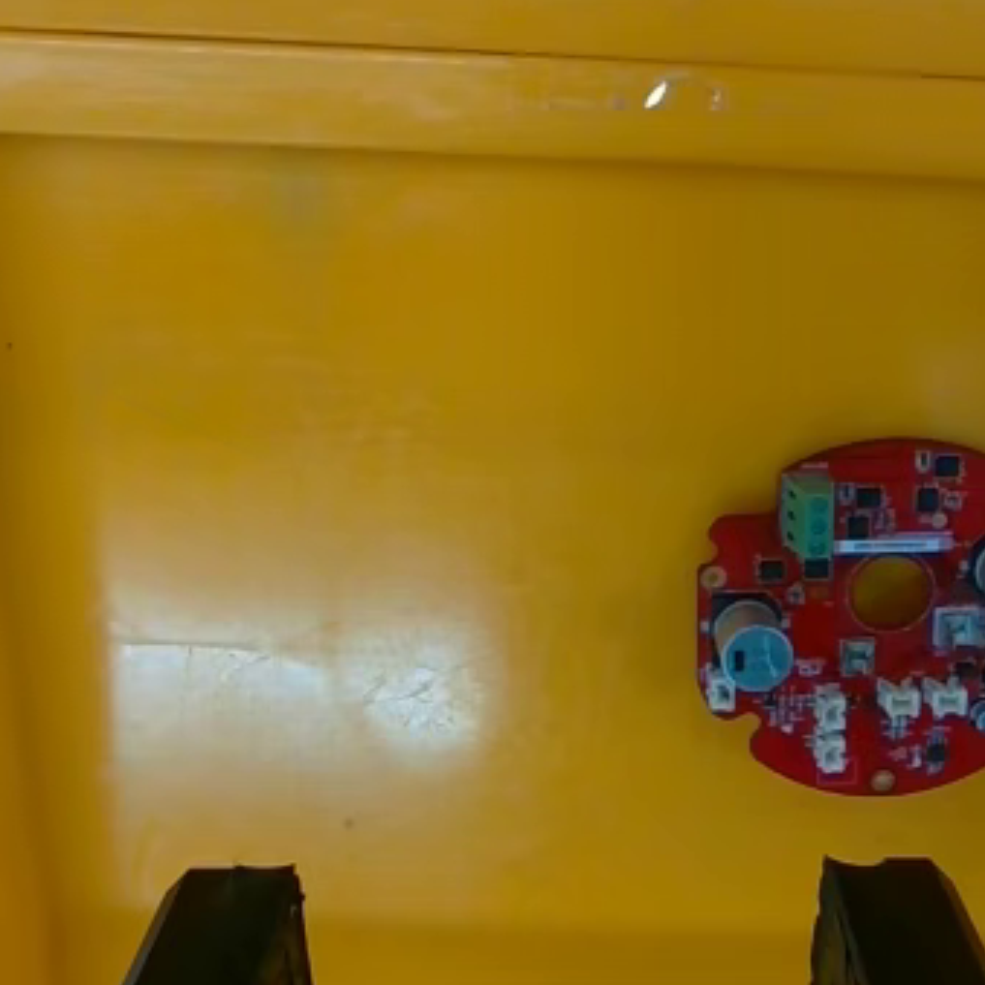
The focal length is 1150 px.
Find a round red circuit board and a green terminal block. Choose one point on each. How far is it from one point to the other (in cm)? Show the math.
Round red circuit board: pixel (878, 617), depth: about 27.3 cm
Green terminal block: pixel (806, 509), depth: about 25.5 cm
Offset in the image plane: about 3.5 cm
Depth offset = 27.3 - 25.5 = 1.8 cm
Straight-line distance = sqrt(offset in the image plane^2 + depth offset^2) = sqrt(3.5^2 + 1.8^2) = 3.9 cm
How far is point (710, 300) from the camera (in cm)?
24.9
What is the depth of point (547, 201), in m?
0.241
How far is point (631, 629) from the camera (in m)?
0.280
